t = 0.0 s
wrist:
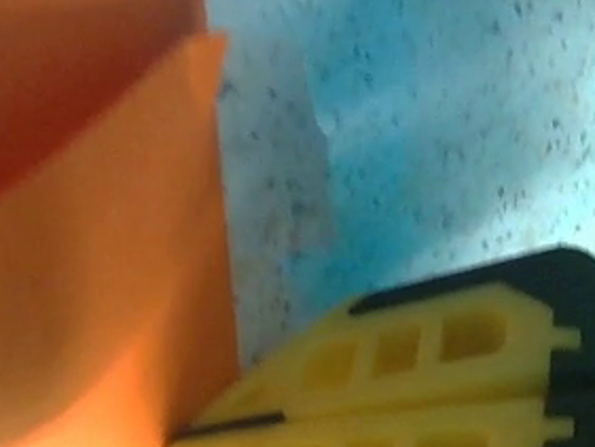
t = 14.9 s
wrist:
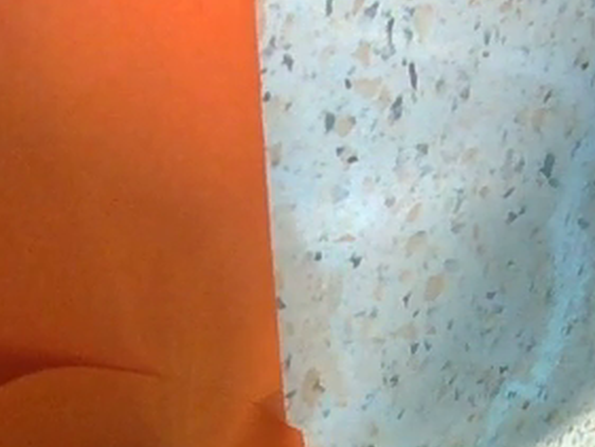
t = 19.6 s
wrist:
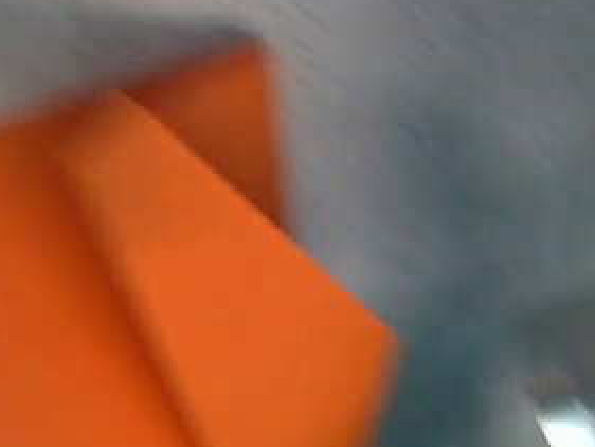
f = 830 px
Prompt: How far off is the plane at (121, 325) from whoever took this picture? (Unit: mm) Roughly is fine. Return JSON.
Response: {"value_mm": 167}

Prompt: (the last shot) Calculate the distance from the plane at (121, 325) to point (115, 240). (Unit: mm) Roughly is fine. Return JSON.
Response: {"value_mm": 19}

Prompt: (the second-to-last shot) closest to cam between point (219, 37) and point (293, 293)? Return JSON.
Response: {"value": "point (219, 37)"}

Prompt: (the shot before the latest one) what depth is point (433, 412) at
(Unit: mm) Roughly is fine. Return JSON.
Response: {"value_mm": 128}

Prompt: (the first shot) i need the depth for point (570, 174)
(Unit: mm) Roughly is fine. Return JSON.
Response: {"value_mm": 206}

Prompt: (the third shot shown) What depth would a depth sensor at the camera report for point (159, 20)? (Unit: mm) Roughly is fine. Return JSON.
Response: {"value_mm": 165}

